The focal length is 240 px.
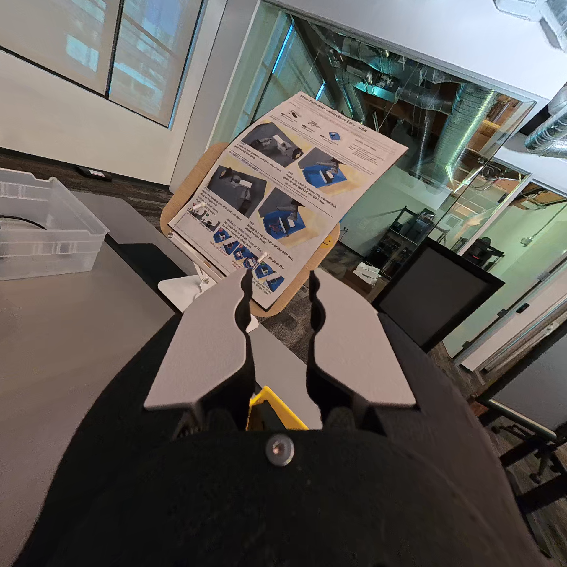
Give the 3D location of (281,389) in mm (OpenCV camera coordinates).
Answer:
(-4, 217, 487)

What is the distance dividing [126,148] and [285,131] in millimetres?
3129

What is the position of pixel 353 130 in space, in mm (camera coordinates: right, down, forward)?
(146, -319, 496)

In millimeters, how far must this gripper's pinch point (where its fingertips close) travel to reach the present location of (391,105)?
5706

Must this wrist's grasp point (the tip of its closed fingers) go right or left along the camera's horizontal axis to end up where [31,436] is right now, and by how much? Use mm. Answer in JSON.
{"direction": "left", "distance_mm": 270}

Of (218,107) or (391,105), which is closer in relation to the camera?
(218,107)

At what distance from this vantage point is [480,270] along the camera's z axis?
66.5cm

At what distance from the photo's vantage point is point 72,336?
36.2 centimetres

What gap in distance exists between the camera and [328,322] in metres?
0.090

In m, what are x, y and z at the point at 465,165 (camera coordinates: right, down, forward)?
(3.796, -2.470, 4.968)

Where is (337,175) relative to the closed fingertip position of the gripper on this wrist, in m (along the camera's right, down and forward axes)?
(0.102, -0.193, 0.295)

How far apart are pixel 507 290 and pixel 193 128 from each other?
16.140ft

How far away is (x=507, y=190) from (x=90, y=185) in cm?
486.4

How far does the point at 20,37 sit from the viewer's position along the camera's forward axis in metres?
1.798

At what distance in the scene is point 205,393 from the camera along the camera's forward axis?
2.56 inches

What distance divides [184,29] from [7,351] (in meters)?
3.658

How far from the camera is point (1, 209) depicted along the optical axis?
18.24 inches

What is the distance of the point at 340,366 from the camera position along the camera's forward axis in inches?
2.86

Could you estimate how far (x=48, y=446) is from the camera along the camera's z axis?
257 millimetres

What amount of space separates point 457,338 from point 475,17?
3.739 m

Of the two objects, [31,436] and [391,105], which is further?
[391,105]

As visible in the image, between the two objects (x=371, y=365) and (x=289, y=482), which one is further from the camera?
(x=371, y=365)

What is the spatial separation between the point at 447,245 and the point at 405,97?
8.788 feet

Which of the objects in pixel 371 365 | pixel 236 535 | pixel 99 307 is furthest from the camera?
pixel 99 307

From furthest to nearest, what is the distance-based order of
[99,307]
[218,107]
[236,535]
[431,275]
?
1. [218,107]
2. [431,275]
3. [99,307]
4. [236,535]

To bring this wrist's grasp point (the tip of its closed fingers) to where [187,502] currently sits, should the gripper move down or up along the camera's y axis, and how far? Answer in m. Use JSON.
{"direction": "down", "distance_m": 0.046}

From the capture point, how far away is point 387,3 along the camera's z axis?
2102 mm
